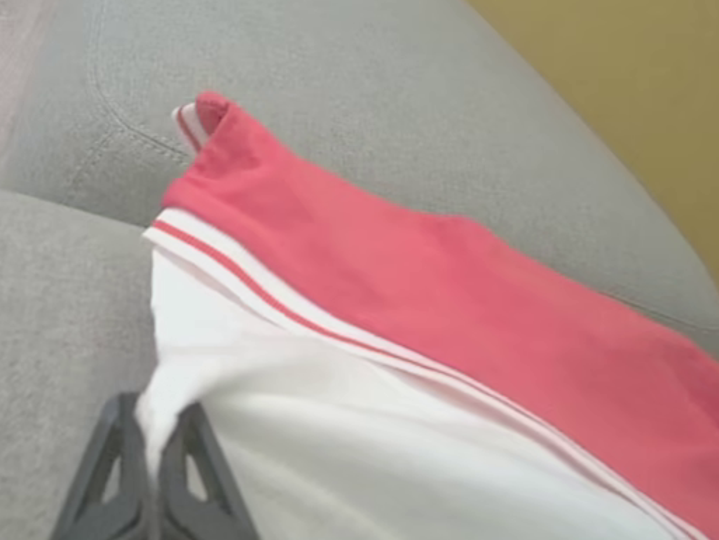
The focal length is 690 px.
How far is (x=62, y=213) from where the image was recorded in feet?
0.787

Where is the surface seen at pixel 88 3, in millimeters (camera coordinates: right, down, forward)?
(-209, -214, 531)

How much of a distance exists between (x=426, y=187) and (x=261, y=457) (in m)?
0.387

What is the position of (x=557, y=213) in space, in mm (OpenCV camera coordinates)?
(134, -38, 556)

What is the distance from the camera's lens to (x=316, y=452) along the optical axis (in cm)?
12.6

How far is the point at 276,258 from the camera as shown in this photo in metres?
0.212

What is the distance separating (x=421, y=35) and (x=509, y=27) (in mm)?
494

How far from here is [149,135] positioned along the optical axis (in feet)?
1.325

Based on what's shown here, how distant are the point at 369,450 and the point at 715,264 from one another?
26.31 inches

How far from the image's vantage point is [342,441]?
5.06 inches

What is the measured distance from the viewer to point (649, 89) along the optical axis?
87.5cm

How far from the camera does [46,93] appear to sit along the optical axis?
455mm

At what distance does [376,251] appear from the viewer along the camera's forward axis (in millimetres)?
241

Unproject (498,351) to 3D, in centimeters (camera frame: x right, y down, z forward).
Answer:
(4.1, 2.6, 23.1)

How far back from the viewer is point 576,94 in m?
0.974

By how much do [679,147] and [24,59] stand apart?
973mm
